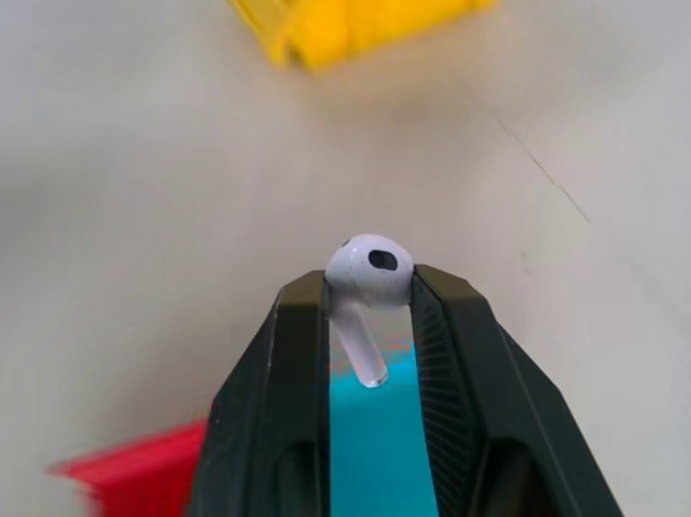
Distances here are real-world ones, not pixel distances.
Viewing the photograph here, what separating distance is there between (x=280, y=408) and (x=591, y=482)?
0.037 meters

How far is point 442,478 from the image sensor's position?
7.2 cm

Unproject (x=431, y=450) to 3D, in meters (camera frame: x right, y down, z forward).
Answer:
(0.014, 0.030, 0.078)

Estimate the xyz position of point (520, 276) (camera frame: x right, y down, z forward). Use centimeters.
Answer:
(7.6, 0.8, 21.3)

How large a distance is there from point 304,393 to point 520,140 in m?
0.220

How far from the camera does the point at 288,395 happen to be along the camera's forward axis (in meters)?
0.063

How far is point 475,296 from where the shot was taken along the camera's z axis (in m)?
0.076

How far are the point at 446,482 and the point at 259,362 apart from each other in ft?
0.103

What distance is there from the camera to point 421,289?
0.085 m

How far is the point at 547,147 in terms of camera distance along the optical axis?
24.4 cm

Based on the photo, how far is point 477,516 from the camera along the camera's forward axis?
0.065 meters

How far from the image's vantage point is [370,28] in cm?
25.9

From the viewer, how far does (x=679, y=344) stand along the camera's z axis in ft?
0.658

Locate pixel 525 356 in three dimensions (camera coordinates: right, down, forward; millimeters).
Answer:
(25, 14, 68)

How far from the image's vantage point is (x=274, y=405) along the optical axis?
0.202ft
